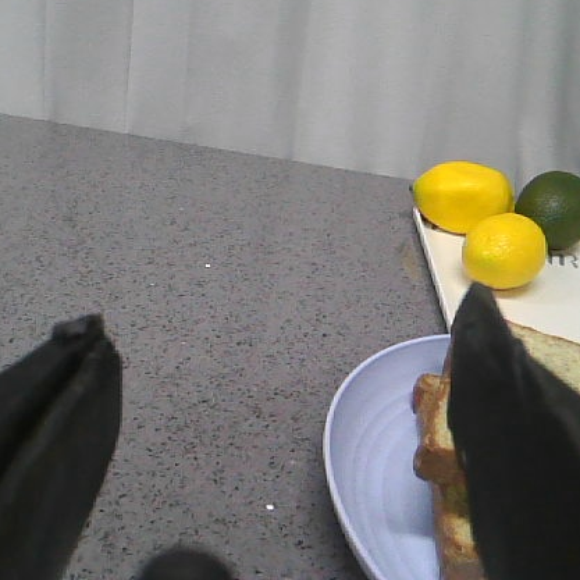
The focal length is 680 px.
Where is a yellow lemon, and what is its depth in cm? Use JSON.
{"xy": [505, 246], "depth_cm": 50.1}
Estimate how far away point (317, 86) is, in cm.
72.5
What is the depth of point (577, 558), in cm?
7.7
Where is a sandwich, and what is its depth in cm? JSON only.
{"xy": [570, 465], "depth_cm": 7.9}
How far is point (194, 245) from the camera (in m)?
0.526
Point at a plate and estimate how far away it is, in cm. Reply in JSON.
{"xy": [370, 440], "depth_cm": 33.8}
